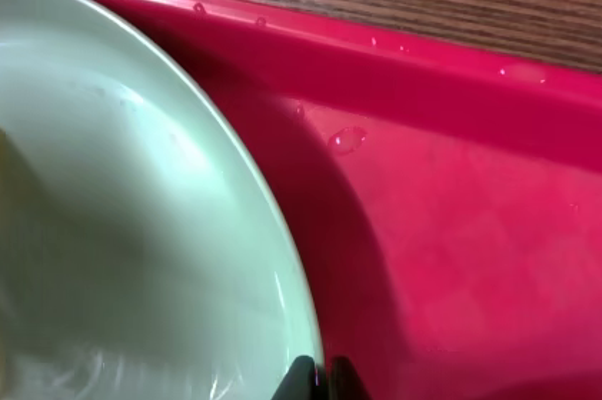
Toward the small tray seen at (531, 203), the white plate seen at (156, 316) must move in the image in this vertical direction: up.
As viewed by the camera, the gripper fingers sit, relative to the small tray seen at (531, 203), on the left.
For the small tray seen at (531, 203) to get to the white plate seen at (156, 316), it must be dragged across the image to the left.
